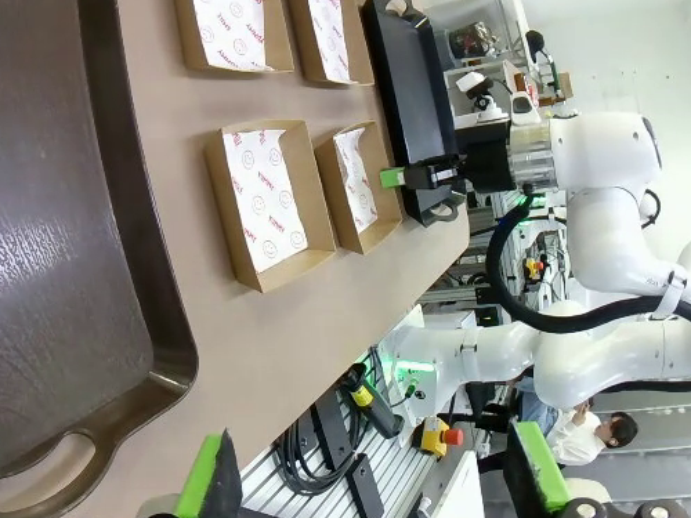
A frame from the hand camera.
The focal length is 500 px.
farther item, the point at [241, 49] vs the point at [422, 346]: the point at [422, 346]
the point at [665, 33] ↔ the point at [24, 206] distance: 444.6 cm
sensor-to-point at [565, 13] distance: 359.7 cm
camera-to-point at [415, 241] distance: 79.3 cm
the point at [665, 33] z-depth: 320.2 cm
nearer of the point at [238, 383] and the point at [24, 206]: the point at [24, 206]
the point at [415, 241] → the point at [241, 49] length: 43.6 cm
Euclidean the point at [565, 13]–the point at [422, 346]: 384.4 cm
